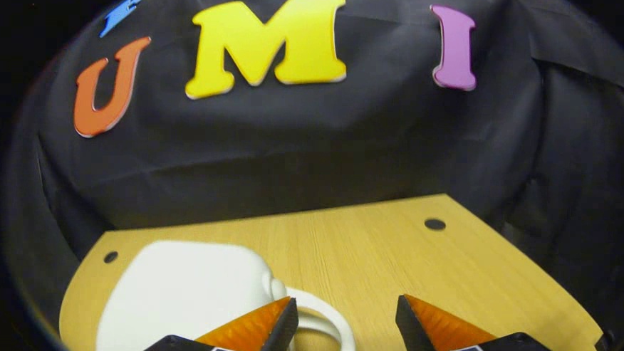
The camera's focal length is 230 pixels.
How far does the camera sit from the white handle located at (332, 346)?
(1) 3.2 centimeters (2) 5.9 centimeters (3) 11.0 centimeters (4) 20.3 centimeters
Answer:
(4) 20.3 centimeters
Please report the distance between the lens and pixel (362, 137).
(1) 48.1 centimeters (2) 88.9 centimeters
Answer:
(1) 48.1 centimeters
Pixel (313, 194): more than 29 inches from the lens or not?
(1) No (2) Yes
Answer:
(1) No
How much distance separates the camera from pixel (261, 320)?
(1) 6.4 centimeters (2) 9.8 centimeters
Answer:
(2) 9.8 centimeters
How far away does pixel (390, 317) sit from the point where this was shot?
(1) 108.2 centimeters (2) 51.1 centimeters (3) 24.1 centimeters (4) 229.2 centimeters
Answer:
(3) 24.1 centimeters
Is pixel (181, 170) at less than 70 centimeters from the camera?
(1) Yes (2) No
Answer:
(1) Yes
